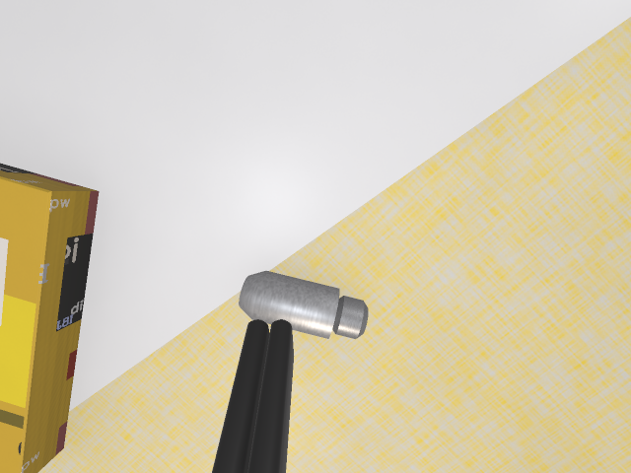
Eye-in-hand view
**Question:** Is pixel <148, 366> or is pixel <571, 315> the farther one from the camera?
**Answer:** pixel <148, 366>

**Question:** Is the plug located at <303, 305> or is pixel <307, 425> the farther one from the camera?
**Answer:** pixel <307, 425>

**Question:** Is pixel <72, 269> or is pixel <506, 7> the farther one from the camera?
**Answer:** pixel <72, 269>

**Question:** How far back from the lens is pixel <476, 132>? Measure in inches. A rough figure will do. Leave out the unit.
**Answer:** 5

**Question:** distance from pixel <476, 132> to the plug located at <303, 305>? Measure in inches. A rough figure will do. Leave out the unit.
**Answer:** 4

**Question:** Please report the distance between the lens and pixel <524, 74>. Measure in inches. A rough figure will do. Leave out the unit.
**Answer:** 5

